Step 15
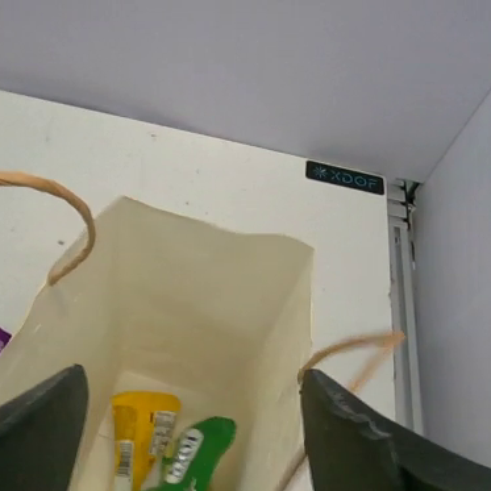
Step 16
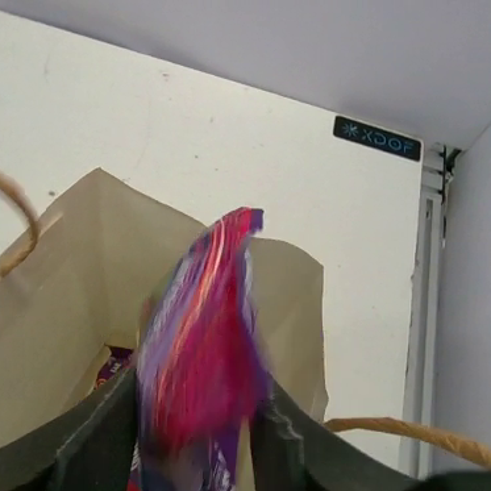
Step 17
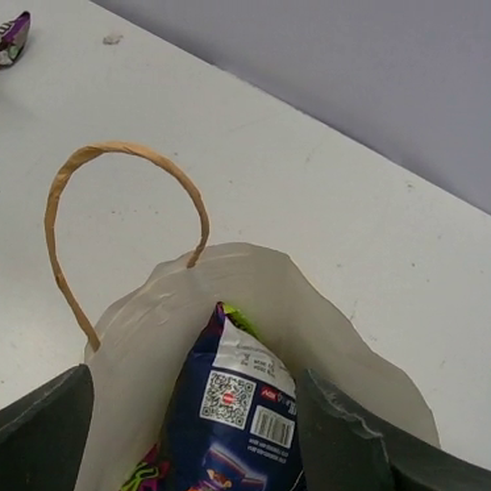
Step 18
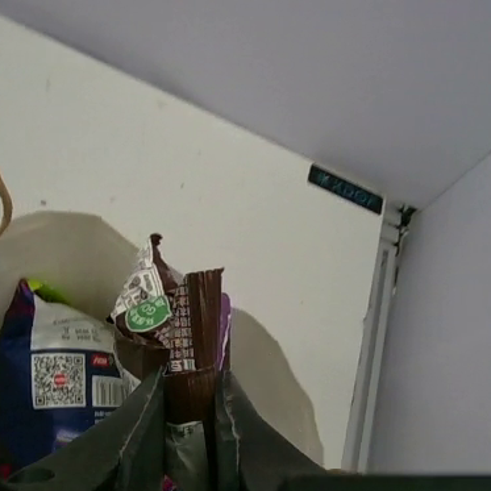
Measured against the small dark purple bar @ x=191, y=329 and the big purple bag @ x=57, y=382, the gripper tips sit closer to the small dark purple bar.
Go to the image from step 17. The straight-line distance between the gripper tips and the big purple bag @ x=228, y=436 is 19 centimetres.
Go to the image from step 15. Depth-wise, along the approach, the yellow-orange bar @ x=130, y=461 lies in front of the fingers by 11 centimetres.
